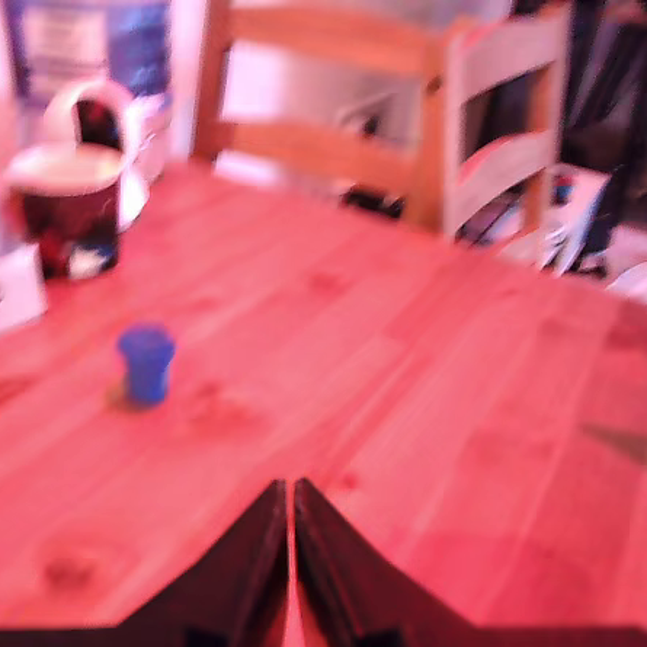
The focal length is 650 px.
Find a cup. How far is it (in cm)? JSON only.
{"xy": [64, 185], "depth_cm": 46.9}
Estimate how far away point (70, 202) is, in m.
0.47
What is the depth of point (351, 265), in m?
0.57
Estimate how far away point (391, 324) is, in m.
0.49
